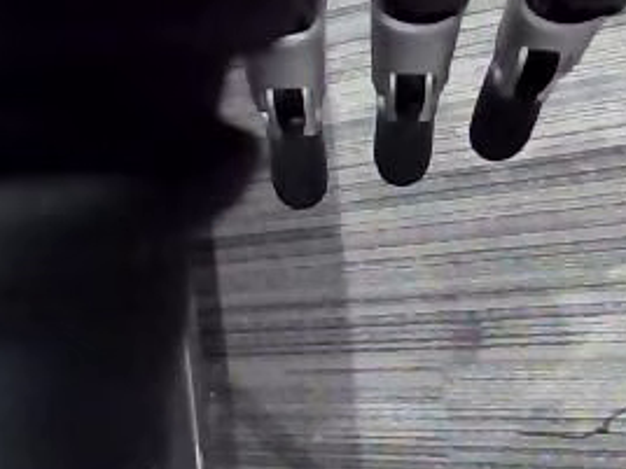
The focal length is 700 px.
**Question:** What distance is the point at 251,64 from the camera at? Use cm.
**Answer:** 13.4

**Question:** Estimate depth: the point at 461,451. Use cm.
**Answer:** 67.5

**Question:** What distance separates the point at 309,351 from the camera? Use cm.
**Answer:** 74.6

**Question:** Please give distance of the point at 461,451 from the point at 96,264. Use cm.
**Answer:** 67.1

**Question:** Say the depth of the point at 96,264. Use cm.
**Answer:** 6.0

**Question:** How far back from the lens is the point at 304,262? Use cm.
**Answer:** 74.8

